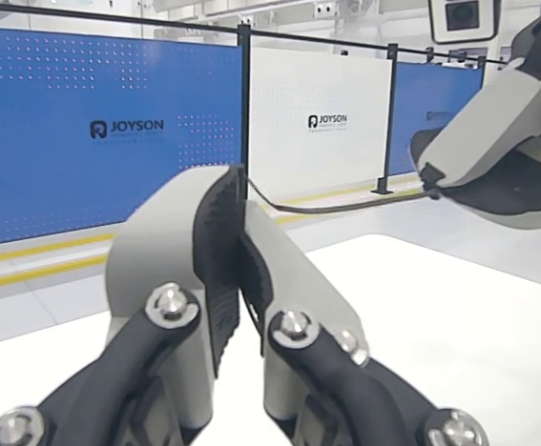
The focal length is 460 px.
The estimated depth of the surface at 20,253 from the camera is 81.0 inches.
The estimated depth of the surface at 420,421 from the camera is 3.0 inches.
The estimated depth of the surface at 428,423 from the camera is 2.9 inches.
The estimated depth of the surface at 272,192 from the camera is 113.7 inches.
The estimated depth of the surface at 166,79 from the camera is 87.6 inches.
